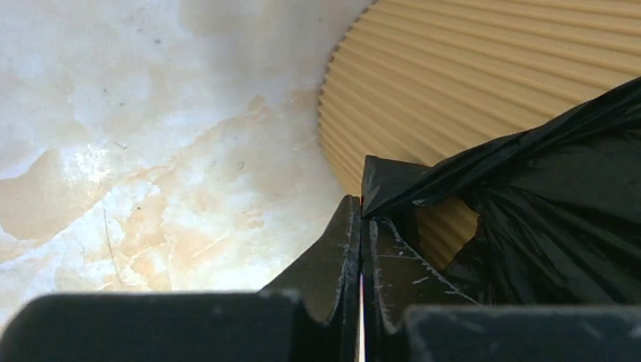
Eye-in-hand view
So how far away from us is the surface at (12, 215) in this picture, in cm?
16.9 centimetres
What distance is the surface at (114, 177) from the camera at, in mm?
178 millimetres
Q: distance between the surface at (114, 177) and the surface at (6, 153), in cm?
3.2 centimetres
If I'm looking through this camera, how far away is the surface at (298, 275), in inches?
3.6 inches
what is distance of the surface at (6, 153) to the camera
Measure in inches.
6.3 inches
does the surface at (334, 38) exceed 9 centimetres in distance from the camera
yes
